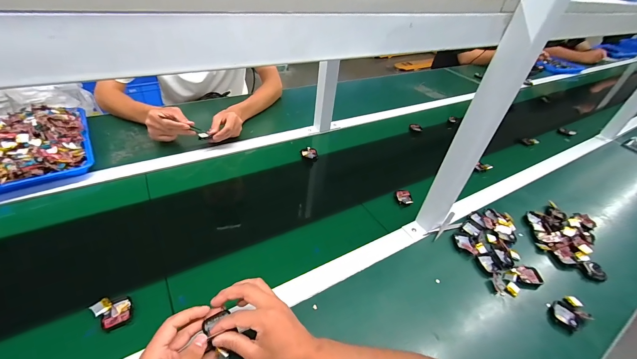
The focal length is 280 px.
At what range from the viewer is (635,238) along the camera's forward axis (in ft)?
2.062

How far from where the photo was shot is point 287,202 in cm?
130.8

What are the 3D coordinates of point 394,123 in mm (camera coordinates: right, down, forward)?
(251, -185, 932)

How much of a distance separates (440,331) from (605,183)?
671mm

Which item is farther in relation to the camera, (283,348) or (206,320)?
(206,320)

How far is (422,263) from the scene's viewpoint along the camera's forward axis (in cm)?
52.2

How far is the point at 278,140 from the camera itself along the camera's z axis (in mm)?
802

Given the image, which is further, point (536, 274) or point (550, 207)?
point (550, 207)

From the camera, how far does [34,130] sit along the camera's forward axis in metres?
0.616

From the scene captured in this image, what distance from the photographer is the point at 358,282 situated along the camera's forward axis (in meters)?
0.471

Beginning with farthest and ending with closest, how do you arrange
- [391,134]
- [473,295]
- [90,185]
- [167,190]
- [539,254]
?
[391,134] → [167,190] → [90,185] → [539,254] → [473,295]

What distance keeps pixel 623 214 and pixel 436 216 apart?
494 millimetres

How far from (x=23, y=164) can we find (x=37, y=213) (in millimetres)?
101

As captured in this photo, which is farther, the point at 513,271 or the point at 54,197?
the point at 54,197

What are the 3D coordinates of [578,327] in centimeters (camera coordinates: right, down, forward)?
(41.5, 23.6, 44.8)

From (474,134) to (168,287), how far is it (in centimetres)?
55.0

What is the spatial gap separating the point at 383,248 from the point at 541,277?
0.282 m

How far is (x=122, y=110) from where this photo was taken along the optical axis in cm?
74.8

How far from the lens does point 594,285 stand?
1.685ft

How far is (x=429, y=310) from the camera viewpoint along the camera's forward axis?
458 millimetres

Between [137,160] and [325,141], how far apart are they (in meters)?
0.521

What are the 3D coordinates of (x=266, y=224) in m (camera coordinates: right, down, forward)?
(-0.243, 0.213, 1.319)

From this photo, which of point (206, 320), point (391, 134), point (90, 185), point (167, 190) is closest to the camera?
point (206, 320)
